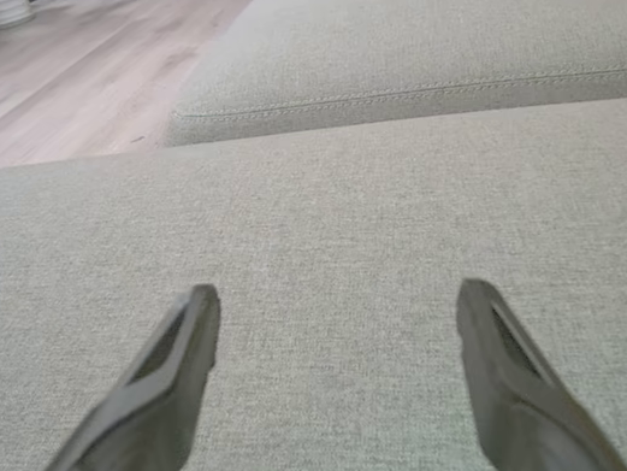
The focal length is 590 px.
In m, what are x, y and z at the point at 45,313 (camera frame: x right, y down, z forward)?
(-0.116, 0.034, 0.259)

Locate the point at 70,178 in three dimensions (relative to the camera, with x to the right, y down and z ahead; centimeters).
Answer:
(-15.3, -3.6, 38.0)

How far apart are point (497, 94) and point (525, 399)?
0.49m

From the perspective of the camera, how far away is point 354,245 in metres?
0.26

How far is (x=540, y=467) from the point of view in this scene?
0.07 m

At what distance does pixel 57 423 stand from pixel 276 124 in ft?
1.34

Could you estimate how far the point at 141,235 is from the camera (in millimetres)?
299

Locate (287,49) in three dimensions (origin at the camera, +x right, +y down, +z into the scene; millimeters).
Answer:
(-27, -191, 620)

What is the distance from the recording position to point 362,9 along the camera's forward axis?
2.188ft

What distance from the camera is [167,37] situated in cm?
226.7

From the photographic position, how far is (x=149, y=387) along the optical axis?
0.08 metres

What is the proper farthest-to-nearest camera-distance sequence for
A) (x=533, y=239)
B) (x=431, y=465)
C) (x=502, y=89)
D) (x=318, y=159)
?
(x=502, y=89)
(x=318, y=159)
(x=533, y=239)
(x=431, y=465)

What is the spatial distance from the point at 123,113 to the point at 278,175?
1.43m

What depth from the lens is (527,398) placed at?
8.0 cm

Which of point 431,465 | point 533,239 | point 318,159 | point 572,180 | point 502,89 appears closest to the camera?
point 431,465

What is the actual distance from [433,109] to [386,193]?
27.9 cm

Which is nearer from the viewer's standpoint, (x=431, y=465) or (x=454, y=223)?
(x=431, y=465)

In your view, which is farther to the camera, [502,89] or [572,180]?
[502,89]

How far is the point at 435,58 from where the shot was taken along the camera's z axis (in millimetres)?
554

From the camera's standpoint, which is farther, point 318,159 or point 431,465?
point 318,159

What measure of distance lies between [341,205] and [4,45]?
2.90 meters

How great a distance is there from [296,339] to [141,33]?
243.9 centimetres

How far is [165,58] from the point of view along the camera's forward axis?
2039 millimetres
